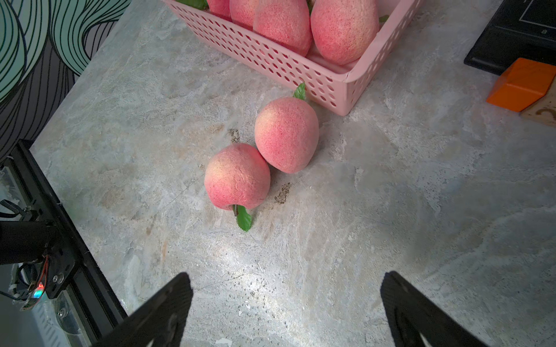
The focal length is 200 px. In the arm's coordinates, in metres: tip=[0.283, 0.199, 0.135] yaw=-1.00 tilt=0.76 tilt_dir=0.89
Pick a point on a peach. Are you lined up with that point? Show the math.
Peach: pixel (286, 123)
Spot straight below the gripper: (316, 250)
Error right in the image: about -0.018 m
Error up in the image: about 0.118 m
Image right, in the arm's axes = (cos(yaw), sin(yaw)) = (cos(-1.00), sin(-1.00)) = (0.540, -0.841)
Image up, in the arm's axes = (-sin(yaw), cos(yaw)) = (0.841, 0.540)
Move = error right * image right + error up * image up = -0.018 * (0.540, -0.841) + 0.118 * (0.841, 0.540) = (0.090, 0.079) m
New position = tip + move = (0.283, 0.199) + (0.090, 0.079) = (0.373, 0.278) m
Distance to move = sqrt(0.090^2 + 0.079^2) = 0.120 m
Lined up (within 0.02 m)? 0.120 >= 0.02, so no
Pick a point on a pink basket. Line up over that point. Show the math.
Pink basket: pixel (336, 84)
Spot straight below the gripper: (316, 250)
Error right in the image: about 0.032 m
Error up in the image: about 0.148 m
Image right, in the arm's axes = (cos(yaw), sin(yaw)) = (cos(-1.00), sin(-1.00)) = (0.540, -0.841)
Image up, in the arm's axes = (-sin(yaw), cos(yaw)) = (0.841, 0.540)
Move = error right * image right + error up * image up = 0.032 * (0.540, -0.841) + 0.148 * (0.841, 0.540) = (0.142, 0.053) m
New position = tip + move = (0.283, 0.199) + (0.142, 0.053) = (0.425, 0.252) m
Distance to move = sqrt(0.142^2 + 0.053^2) = 0.152 m
Lined up before the move (within 0.02 m)? 0.152 >= 0.02, so no
